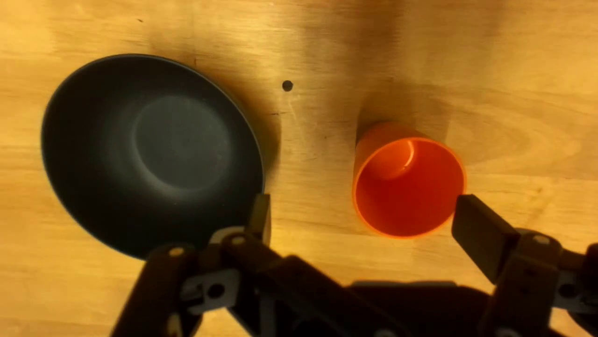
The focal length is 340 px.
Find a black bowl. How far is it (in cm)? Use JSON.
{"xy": [177, 141], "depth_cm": 32.4}
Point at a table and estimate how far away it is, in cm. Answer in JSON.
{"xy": [308, 187], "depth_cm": 33.9}
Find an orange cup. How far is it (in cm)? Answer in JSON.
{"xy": [408, 187], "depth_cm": 29.0}
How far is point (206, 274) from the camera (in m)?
0.110
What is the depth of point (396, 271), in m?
0.371
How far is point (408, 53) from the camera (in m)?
0.286
